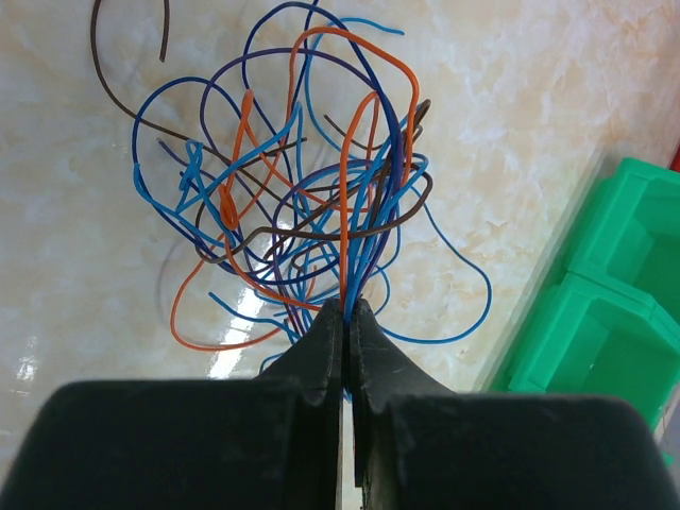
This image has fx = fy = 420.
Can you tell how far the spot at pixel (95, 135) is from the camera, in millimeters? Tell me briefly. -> The spot at pixel (95, 135) lies at roughly 187 millimeters from the camera.
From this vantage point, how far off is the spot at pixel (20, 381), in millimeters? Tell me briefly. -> In camera coordinates, the spot at pixel (20, 381) has a depth of 195 millimeters.
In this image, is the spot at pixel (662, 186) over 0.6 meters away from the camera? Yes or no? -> no
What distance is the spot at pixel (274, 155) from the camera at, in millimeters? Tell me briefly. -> The depth of the spot at pixel (274, 155) is 232 millimeters.
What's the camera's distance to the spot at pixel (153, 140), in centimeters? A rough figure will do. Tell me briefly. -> In this image, the depth of the spot at pixel (153, 140) is roughly 20 centimeters.
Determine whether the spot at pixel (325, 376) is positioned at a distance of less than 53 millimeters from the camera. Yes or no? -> no
